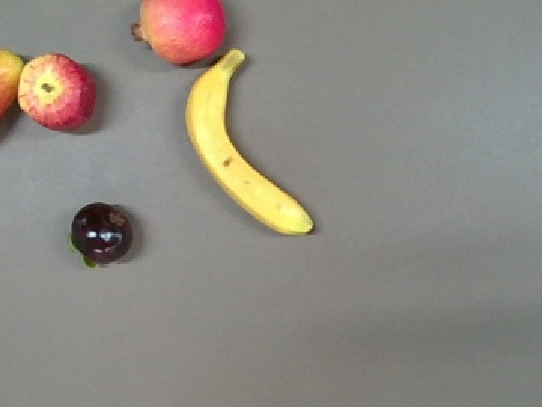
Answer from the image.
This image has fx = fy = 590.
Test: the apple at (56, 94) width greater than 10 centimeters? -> no
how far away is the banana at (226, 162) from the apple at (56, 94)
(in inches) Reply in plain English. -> Measured point to point, the apple at (56, 94) and the banana at (226, 162) are 6.6 inches apart.
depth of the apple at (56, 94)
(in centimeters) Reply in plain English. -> From the lens, the apple at (56, 94) is about 53.3 centimeters away.
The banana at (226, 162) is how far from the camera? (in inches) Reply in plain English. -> The camera sees the banana at (226, 162) at a depth of 22.0 inches.
